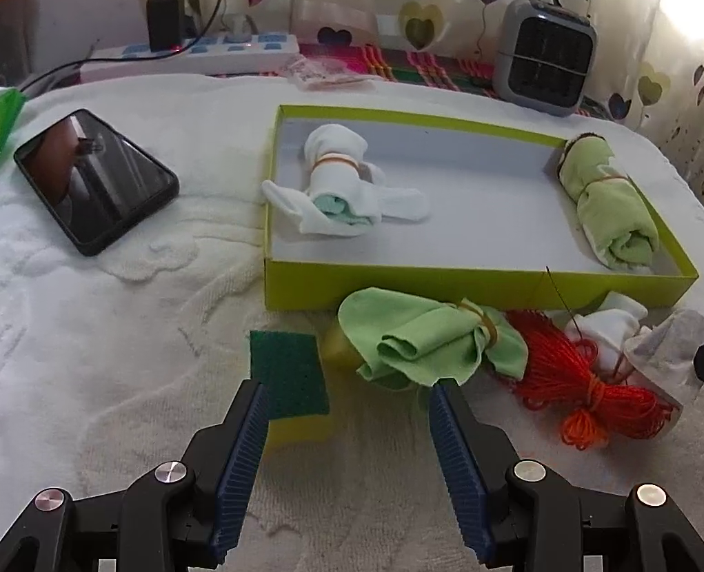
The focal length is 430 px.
Compare the surface at (228,100) with the surface at (126,338): which one is closer to the camera?

The surface at (126,338)

Compare the surface at (538,409) with the surface at (43,63): which one is closer to the camera?

The surface at (538,409)

Compare the surface at (163,289) with the surface at (62,426): which one is closer to the camera?

The surface at (62,426)

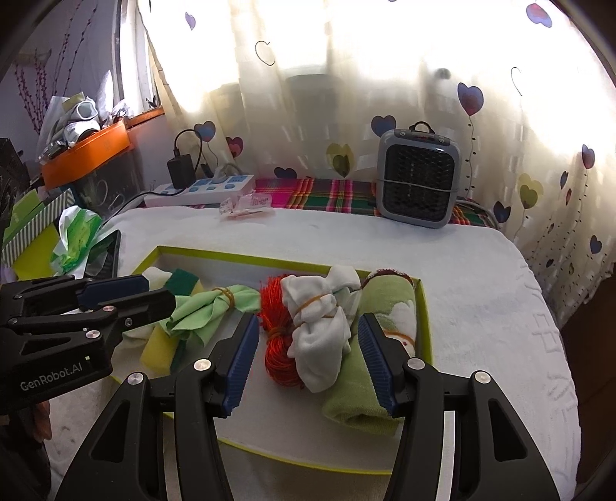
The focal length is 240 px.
Compare the surface at (405,184) with the surface at (355,190): which one is closer to the camera?

The surface at (405,184)

Compare the surface at (164,80) with the surface at (455,358): which one is closer to the camera?

The surface at (455,358)

Compare the surface at (266,115) with the surface at (168,153): which one is closer to the camera?

The surface at (266,115)

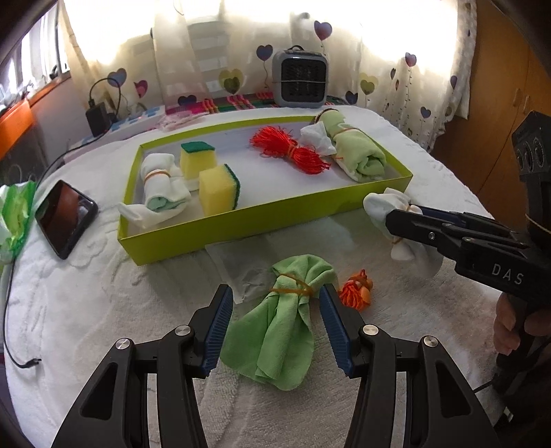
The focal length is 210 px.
Compare the surface at (137,88) with the surface at (395,102): which one is closer to the camera?

The surface at (137,88)

Compare the surface at (354,367) with the surface at (300,111): which one is closer to the camera?

The surface at (354,367)

Compare the surface at (246,218) with the surface at (379,348): which one is closer to the camera?

The surface at (379,348)

